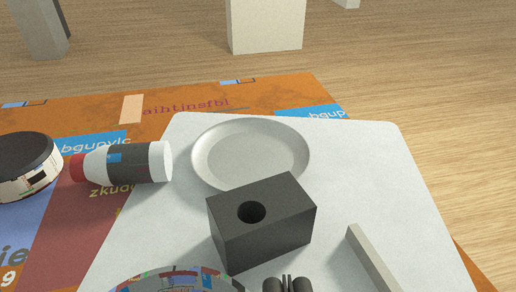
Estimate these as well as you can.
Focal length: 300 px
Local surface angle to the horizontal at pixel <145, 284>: 80 degrees
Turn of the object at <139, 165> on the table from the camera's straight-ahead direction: 83 degrees
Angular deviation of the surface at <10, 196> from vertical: 0 degrees
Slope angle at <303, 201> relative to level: 0 degrees
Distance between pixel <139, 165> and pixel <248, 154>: 5 inches
